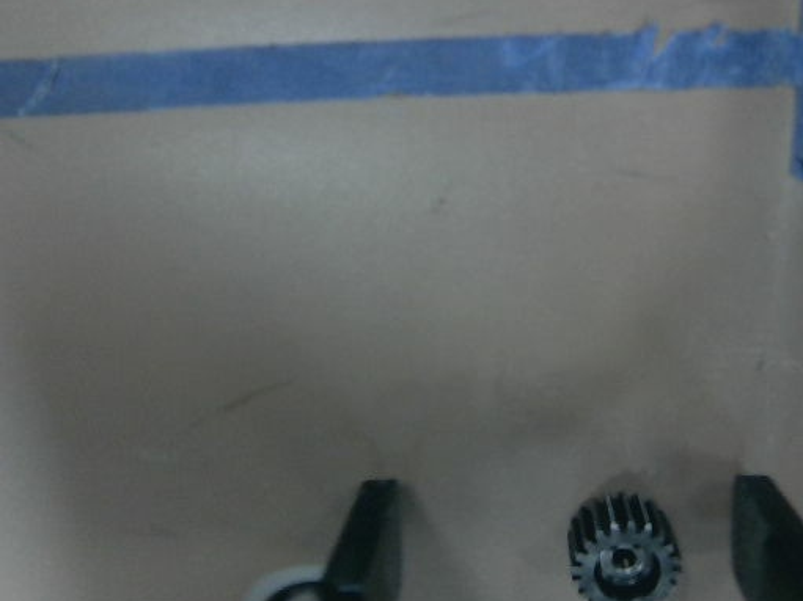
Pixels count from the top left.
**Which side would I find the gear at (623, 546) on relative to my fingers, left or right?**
right

